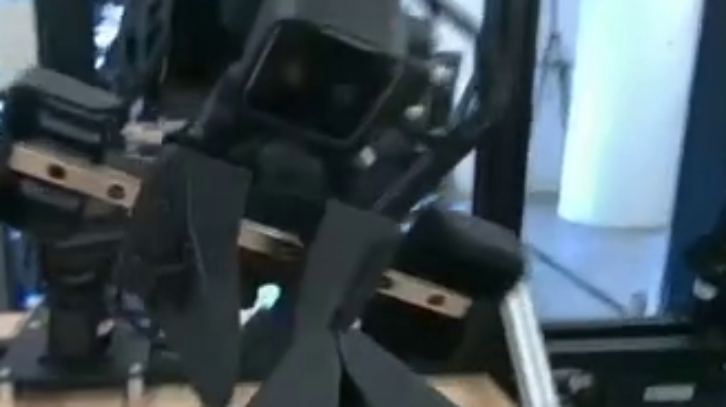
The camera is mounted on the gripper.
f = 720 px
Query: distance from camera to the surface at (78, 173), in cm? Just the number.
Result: 22
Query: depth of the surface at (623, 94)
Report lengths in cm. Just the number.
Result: 388
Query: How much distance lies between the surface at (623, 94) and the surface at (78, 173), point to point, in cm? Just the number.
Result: 395
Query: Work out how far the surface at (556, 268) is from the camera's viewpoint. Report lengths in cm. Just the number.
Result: 381
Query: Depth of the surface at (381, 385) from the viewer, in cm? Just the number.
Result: 9
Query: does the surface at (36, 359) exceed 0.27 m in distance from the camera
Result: yep
